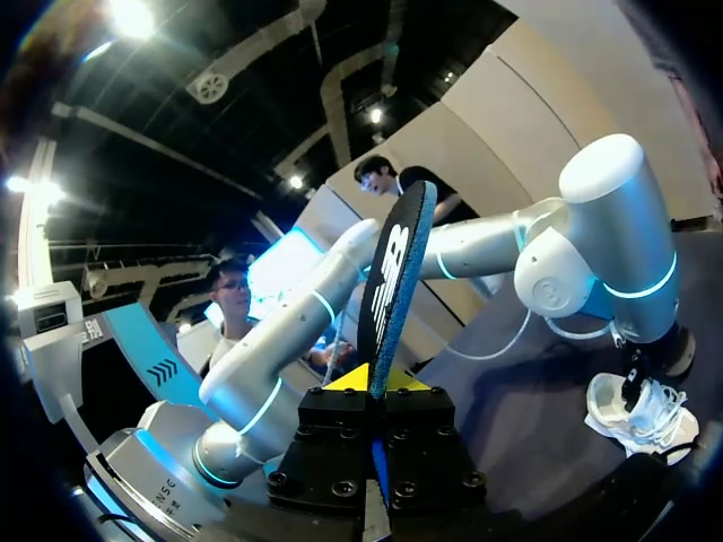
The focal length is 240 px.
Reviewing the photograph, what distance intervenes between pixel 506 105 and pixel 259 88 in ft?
11.376

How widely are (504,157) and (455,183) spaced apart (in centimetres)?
64.0

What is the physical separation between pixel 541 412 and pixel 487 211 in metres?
1.953

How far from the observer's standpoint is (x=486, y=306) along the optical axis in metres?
0.925

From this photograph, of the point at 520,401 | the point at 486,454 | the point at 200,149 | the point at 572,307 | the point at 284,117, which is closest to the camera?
the point at 572,307

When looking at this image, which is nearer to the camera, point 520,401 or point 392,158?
point 520,401

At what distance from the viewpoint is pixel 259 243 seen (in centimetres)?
520.8

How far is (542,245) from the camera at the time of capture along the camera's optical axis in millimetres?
200

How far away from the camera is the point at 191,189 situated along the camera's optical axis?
121.94 inches

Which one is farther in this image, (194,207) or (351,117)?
(351,117)

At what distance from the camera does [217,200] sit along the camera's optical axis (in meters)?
3.830

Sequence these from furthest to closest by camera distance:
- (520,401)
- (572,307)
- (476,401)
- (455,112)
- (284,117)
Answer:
(284,117), (455,112), (476,401), (520,401), (572,307)

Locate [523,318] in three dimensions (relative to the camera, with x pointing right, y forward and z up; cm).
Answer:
(48.1, 67.3, -13.7)

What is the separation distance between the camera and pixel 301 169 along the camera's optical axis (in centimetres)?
483.3

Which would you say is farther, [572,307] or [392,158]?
[392,158]

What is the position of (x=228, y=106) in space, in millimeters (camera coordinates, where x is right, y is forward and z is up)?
(-2290, 2394, 2628)

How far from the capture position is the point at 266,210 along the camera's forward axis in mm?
5131

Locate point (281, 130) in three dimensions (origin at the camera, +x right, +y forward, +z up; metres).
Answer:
(-1.779, 3.539, 2.732)

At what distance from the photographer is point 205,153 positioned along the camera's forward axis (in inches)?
108.98

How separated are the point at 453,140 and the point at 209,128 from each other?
11.648 ft

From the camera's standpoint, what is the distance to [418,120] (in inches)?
74.52

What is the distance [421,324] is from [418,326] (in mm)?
37

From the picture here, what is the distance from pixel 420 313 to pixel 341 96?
4.335 m
